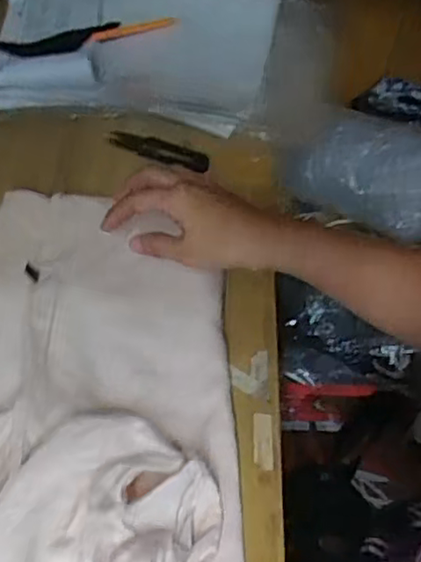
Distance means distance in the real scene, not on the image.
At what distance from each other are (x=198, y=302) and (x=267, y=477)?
12.9 cm

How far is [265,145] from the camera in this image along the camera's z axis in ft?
1.882

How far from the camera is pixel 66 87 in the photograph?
58.1 cm

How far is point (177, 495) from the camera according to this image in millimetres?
349

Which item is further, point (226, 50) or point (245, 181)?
point (226, 50)

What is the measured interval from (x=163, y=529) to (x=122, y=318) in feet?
0.512

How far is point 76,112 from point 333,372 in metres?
0.513

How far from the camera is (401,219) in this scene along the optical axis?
2.607ft

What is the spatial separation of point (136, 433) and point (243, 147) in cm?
29.7

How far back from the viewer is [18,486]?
0.342m

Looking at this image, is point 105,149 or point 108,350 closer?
point 108,350

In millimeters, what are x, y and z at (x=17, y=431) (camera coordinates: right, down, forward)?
(-119, 92, 374)

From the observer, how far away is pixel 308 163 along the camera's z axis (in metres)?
0.822

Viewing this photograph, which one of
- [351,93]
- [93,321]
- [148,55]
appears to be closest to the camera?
[93,321]

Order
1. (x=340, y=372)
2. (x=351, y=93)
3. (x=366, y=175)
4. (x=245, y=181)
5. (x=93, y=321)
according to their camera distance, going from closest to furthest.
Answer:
(x=93, y=321) → (x=245, y=181) → (x=366, y=175) → (x=340, y=372) → (x=351, y=93)

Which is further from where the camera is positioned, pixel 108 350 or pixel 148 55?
pixel 148 55

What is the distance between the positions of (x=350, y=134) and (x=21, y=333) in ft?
1.836

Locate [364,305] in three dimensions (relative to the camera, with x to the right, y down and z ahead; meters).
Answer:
(0.097, 0.016, 0.405)

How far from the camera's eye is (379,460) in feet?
4.140

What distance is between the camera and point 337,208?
0.864m

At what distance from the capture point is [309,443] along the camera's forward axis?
132.5 centimetres

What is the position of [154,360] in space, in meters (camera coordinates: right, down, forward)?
(-0.039, 0.055, 0.429)

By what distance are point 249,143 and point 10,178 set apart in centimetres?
22.5
